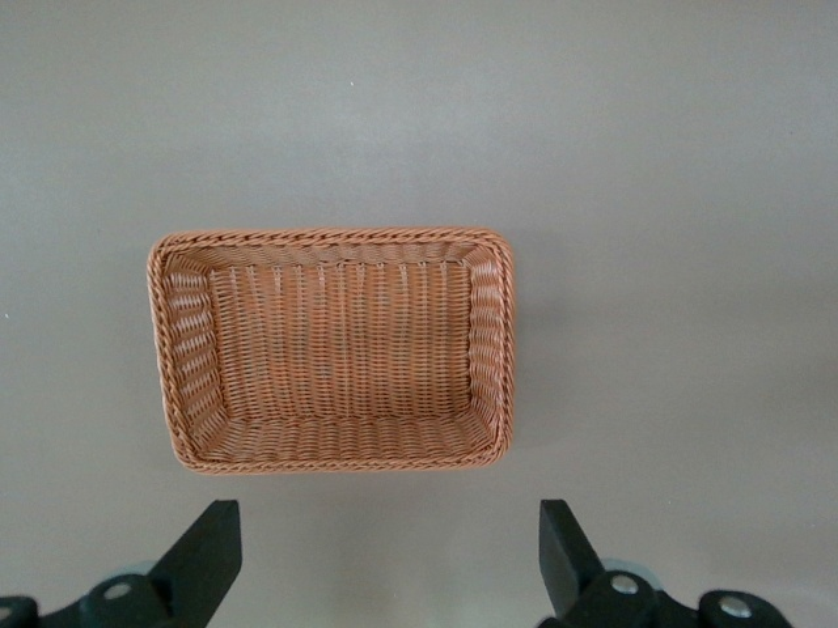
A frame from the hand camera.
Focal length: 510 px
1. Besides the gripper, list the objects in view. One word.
Basket
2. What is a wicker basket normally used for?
Holding or storing things
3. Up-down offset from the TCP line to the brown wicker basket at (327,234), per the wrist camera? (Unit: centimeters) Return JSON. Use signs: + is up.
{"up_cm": 11.4}
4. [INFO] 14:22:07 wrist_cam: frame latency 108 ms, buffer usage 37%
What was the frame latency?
108 ms
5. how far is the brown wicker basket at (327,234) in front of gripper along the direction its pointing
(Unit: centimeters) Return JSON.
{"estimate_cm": 32.3}
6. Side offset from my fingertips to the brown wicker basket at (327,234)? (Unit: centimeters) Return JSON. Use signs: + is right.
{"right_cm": -7.9}
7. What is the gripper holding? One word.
Nothing
